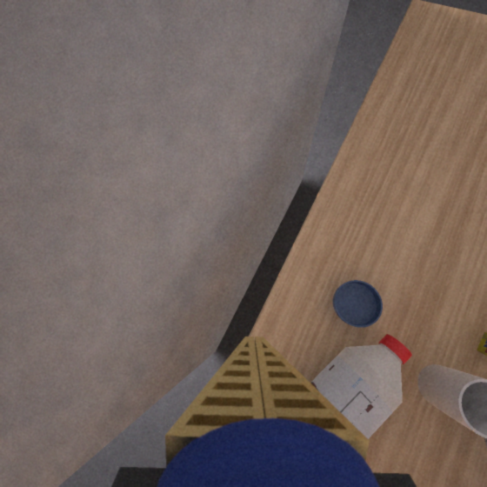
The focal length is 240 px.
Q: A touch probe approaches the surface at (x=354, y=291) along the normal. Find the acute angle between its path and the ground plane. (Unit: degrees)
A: 90
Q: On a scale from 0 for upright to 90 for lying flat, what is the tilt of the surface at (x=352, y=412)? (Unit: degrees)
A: 86
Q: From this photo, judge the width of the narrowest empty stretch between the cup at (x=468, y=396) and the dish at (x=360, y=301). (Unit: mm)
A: 76
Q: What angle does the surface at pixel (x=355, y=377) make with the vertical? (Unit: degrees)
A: 56
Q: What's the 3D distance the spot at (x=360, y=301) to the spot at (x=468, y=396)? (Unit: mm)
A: 144
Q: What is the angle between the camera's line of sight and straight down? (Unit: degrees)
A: 15
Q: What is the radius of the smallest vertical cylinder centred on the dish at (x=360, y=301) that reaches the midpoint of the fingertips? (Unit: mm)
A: 124
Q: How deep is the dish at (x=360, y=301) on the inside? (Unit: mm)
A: 12
